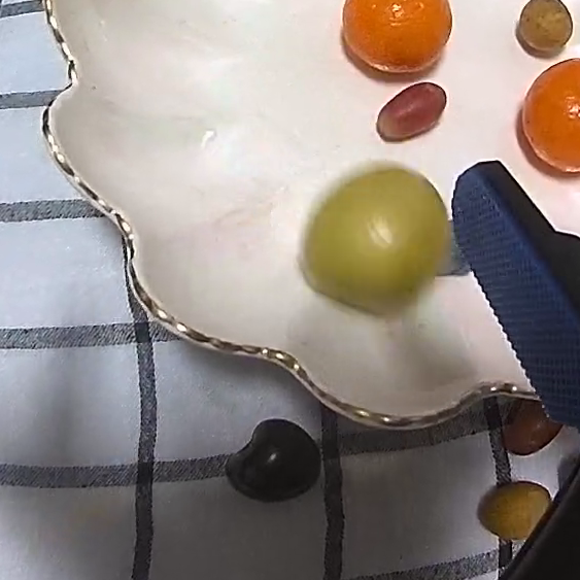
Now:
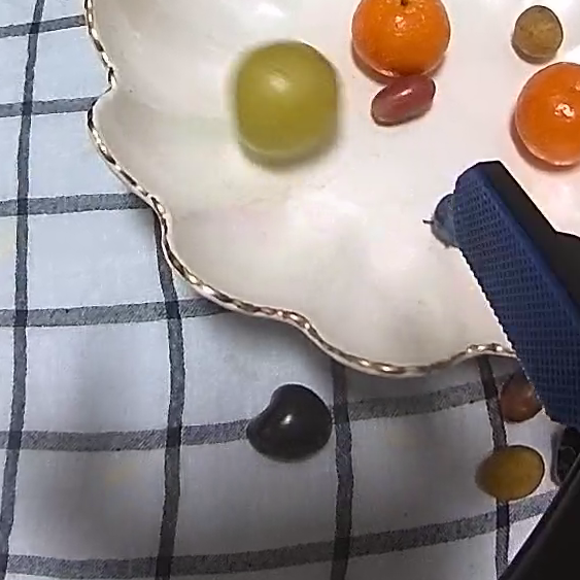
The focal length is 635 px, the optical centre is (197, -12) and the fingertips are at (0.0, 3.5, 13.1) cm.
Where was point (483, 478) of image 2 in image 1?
[486, 515]
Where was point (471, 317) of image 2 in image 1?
[479, 354]
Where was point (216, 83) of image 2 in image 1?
[191, 78]
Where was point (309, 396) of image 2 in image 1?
[296, 431]
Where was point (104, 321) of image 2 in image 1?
[67, 344]
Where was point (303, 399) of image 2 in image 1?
[289, 435]
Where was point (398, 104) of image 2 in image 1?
[404, 118]
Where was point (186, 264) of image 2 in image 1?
[155, 297]
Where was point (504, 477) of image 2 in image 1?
[508, 516]
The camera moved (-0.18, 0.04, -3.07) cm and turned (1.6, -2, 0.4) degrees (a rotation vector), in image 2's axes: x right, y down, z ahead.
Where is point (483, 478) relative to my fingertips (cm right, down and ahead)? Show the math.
Same point in image 1: (486, 515)
Lens distortion: too large to triangulate
Depth ≈ 15.8 cm
Right of the camera ≈ 10.2 cm
Down from the camera ≈ 17.5 cm
From the fingertips = (right, down, depth) - fingertips = (10.2, 17.5, 15.8) - (0.0, 3.5, 13.1) = (10.2, 14.0, 2.7) cm
Between the fingers? no
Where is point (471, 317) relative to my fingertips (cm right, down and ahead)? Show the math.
Same point in image 1: (479, 354)
Lens distortion: too large to triangulate
Depth ≈ 19.4 cm
Right of the camera ≈ 10.0 cm
Down from the camera ≈ 12.1 cm
From the fingertips = (right, down, depth) - fingertips = (10.0, 12.1, 19.4) - (0.0, 3.5, 13.1) = (10.0, 8.6, 6.3) cm
Between the fingers? no
